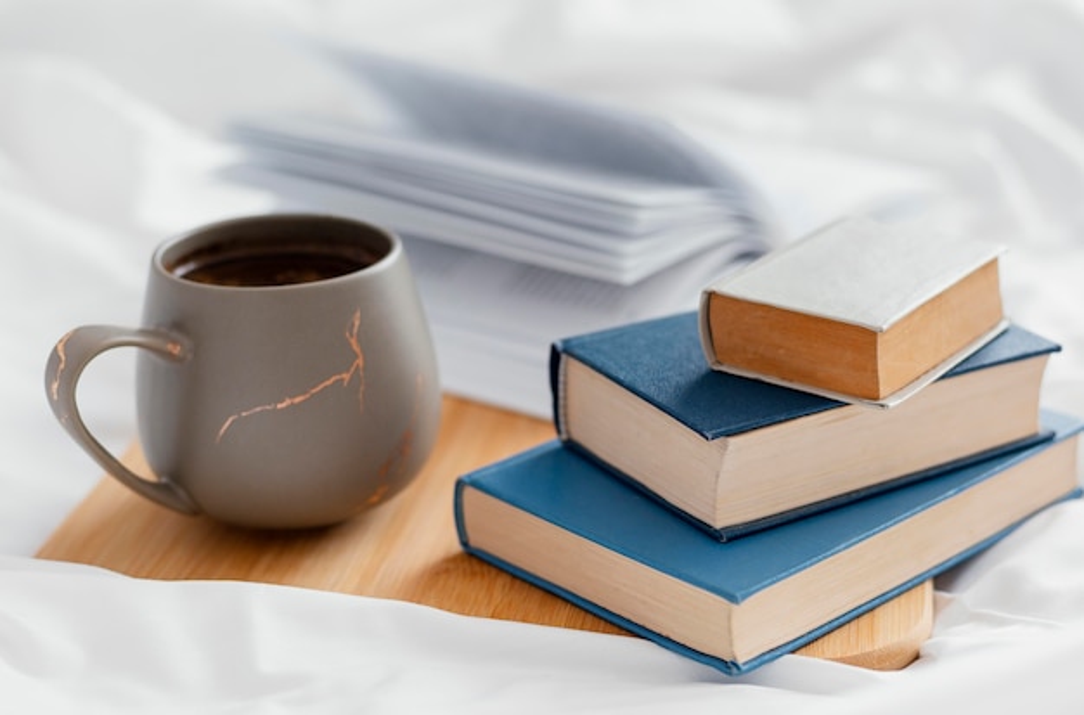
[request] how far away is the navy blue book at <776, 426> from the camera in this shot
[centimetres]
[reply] 68.1cm from the camera.
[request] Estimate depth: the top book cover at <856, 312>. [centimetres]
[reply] Roughly 68.4cm.
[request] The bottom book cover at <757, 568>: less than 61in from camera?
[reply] yes
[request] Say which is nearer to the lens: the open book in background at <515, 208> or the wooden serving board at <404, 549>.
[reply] That's the wooden serving board.
